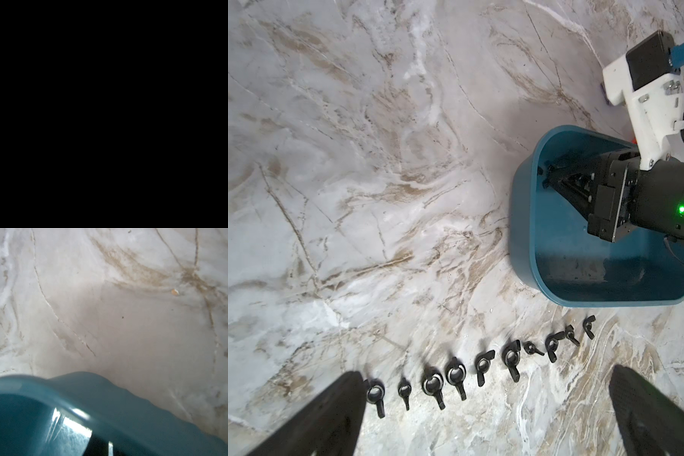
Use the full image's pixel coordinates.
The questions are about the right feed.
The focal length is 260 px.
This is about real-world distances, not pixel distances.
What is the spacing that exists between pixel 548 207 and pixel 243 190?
0.930 feet

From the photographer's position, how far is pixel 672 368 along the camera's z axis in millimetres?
337

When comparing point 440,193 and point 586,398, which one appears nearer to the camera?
point 440,193

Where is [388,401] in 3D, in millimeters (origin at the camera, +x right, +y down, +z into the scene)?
(-59, 148, 237)

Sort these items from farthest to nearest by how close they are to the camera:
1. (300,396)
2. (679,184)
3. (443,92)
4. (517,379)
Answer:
(443,92), (517,379), (300,396), (679,184)

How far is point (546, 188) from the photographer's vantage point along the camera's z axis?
29.4 cm

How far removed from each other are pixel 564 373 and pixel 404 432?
7.27 inches

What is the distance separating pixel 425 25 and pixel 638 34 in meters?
0.334

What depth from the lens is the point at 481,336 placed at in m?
0.264

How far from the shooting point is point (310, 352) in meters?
0.225

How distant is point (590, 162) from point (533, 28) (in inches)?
7.77

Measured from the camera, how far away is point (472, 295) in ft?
0.870

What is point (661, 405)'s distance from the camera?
2.47 inches

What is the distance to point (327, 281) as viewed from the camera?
233 millimetres

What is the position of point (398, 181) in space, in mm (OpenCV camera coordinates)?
(-53, -41, 256)

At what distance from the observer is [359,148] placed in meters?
0.249

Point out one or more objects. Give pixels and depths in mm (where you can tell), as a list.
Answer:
- bench [325, 158]: 241 mm
- box [517, 221]

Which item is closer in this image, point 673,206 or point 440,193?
point 673,206
